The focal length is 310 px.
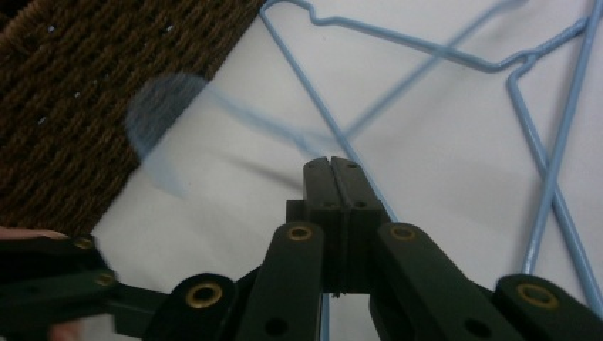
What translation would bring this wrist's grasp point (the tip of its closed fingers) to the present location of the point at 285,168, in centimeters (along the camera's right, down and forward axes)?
(-2.0, -0.8, 9.9)

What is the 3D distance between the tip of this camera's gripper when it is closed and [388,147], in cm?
9.3

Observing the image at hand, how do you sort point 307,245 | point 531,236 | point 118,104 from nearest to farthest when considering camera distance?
point 307,245 → point 531,236 → point 118,104

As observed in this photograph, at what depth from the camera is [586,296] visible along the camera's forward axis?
13.0cm

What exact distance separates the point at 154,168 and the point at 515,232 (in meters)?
0.253

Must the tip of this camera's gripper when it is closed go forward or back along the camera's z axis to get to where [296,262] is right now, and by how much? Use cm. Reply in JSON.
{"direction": "back", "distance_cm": 5.0}

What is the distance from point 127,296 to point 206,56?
206 millimetres

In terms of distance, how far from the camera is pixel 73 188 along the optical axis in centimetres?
23.1

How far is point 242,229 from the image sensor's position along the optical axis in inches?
8.04

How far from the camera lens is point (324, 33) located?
0.251 metres

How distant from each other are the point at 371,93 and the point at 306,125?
50 millimetres

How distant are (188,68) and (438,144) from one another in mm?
205

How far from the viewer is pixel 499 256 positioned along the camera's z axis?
0.481ft

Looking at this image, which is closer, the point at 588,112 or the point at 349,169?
the point at 349,169

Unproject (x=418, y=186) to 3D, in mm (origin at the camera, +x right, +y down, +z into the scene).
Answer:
(66, 9, 174)

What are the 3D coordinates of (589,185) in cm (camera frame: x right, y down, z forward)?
(13.6, 0.7, 14.5)

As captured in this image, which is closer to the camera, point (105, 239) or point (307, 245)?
point (307, 245)

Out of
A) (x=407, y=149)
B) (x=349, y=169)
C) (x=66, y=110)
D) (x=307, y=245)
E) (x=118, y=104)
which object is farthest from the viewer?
(x=118, y=104)

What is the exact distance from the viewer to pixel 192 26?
0.249 m

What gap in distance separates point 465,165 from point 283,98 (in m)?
0.135

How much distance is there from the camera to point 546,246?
142 mm

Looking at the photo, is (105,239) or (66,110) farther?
(105,239)

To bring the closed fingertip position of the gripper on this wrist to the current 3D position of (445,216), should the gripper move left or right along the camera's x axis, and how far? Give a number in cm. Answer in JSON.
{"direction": "right", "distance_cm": 6.8}

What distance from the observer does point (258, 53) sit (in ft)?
0.889

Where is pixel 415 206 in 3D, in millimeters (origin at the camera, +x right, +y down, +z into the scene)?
(63, 20, 170)

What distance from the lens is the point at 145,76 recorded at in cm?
23.7

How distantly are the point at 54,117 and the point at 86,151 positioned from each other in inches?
1.25
